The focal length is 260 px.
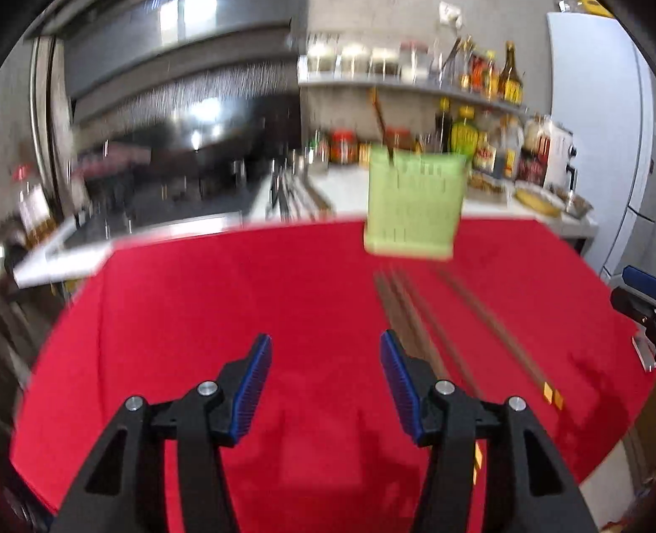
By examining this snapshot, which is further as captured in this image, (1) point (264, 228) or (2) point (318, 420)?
(1) point (264, 228)

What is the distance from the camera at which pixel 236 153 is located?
0.54 m

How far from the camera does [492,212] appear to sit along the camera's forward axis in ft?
1.69

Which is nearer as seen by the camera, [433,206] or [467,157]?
[433,206]

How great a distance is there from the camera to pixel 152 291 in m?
0.31

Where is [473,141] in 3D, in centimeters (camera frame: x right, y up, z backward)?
(50.8, 44.2, -72.2)

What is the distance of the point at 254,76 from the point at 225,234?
0.57m

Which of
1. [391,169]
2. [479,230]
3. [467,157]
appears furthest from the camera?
[467,157]

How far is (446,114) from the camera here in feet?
2.30

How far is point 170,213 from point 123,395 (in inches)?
17.59

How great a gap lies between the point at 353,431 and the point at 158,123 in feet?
3.21

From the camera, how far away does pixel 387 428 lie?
17.3 centimetres

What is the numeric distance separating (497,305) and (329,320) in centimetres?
21.5

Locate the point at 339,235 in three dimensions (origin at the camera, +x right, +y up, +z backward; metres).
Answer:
(0.018, 0.050, -0.411)

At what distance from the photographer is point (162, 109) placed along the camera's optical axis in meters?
0.61

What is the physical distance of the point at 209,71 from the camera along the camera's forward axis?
1.882 feet

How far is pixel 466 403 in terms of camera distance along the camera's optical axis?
64mm

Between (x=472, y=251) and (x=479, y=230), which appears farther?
(x=479, y=230)

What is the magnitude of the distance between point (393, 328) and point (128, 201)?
860 mm

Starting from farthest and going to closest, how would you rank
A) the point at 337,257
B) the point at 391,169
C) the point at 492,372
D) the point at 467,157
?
the point at 467,157, the point at 337,257, the point at 391,169, the point at 492,372

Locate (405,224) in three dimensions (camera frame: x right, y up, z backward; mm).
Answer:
(109, 59, -349)

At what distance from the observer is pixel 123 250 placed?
40.2 centimetres

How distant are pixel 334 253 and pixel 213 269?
0.578 ft
